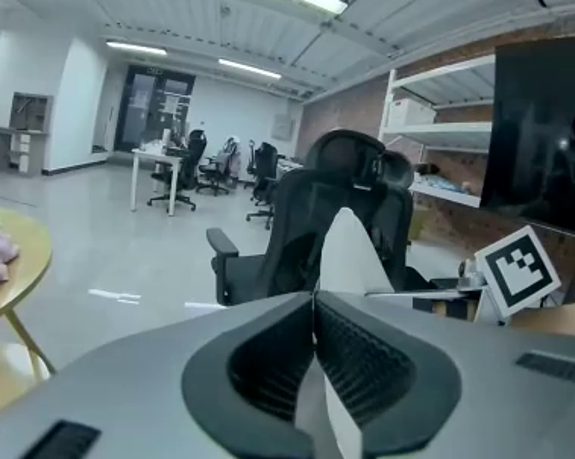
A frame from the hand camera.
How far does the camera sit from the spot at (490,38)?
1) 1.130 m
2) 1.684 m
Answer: 1
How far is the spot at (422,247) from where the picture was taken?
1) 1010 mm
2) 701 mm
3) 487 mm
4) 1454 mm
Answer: 4
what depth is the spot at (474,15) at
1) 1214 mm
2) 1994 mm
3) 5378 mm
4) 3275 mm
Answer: 1
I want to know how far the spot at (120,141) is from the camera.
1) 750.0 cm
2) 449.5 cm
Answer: 2
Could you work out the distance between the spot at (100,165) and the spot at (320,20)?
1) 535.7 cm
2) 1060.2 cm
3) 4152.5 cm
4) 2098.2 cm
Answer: 1
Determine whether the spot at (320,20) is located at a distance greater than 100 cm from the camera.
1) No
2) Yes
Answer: 2
